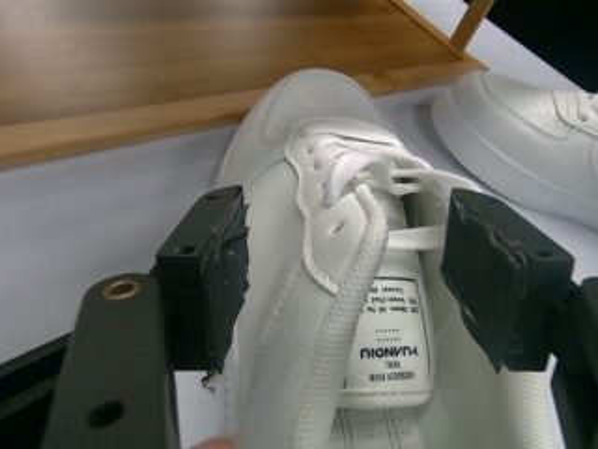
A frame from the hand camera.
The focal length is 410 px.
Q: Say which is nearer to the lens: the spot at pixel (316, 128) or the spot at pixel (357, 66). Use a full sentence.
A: Of the spot at pixel (316, 128) and the spot at pixel (357, 66), the lower depth value goes to the spot at pixel (316, 128).
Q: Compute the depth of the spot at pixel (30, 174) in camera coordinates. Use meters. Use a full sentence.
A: The photo places the spot at pixel (30, 174) at a depth of 0.206 metres.
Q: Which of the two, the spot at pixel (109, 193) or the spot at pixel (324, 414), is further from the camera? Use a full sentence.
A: Comparing the spot at pixel (109, 193) with the spot at pixel (324, 414), the object at greater depth is the spot at pixel (109, 193).
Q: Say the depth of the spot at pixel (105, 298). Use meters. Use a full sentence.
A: The distance from the camera to the spot at pixel (105, 298) is 0.072 metres.
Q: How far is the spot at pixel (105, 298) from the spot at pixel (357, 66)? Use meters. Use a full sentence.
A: A straight line from the spot at pixel (105, 298) to the spot at pixel (357, 66) would be 0.337 metres long.
